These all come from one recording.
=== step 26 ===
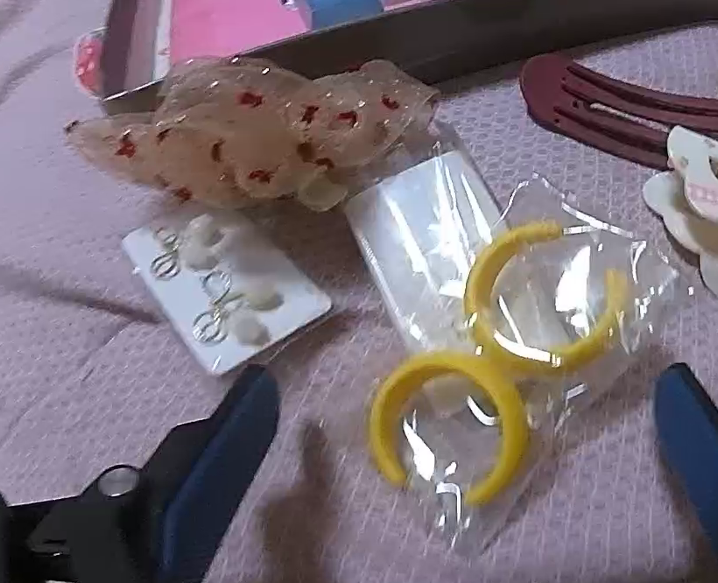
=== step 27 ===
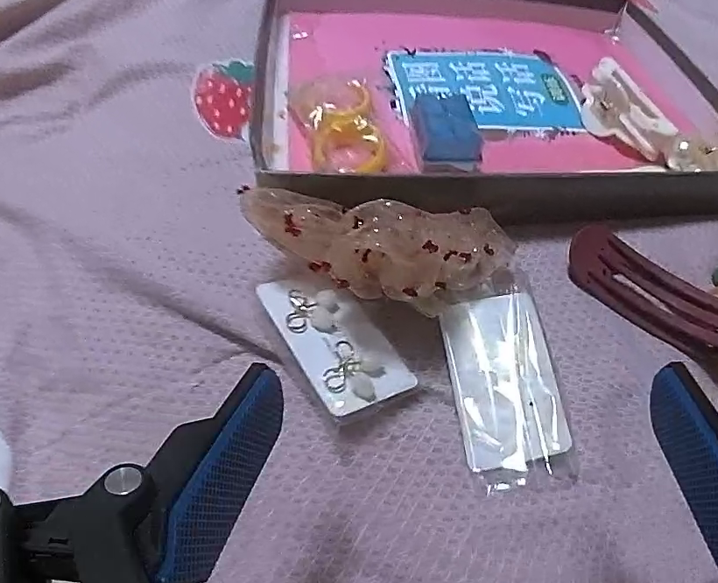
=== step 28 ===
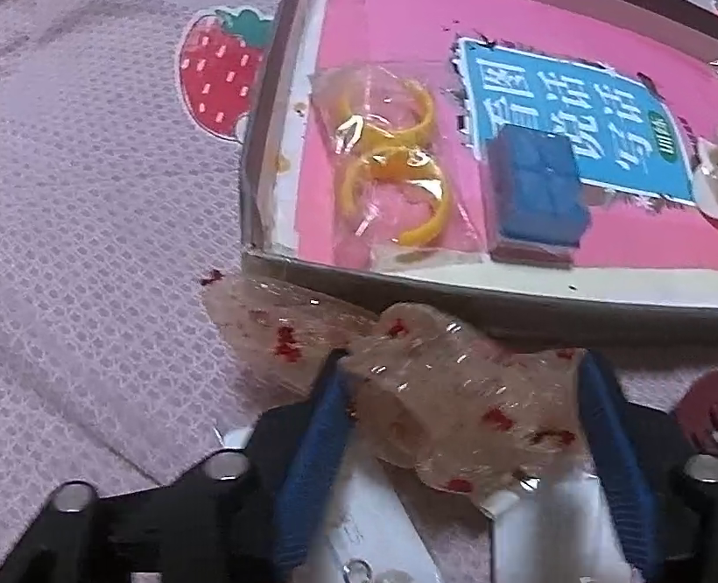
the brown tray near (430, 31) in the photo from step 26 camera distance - 6.7 inches
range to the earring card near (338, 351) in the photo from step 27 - 8.0 inches
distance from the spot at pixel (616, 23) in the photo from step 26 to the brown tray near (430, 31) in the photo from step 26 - 3.4 inches
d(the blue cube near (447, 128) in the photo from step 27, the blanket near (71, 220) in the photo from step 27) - 7.8 inches
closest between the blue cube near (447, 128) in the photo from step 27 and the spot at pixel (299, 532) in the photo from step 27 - the spot at pixel (299, 532) in the photo from step 27
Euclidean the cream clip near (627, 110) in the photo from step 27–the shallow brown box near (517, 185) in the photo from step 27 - 4.9 inches
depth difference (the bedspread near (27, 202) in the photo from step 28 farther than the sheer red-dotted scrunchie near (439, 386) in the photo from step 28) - 1.5 inches
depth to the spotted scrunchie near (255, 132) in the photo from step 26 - 4.7 inches
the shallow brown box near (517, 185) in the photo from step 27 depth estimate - 9.1 inches
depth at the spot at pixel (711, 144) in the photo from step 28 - 8.7 inches
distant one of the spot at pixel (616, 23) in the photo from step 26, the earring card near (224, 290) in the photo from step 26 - the spot at pixel (616, 23) in the photo from step 26
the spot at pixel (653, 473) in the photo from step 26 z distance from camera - 4.6 inches
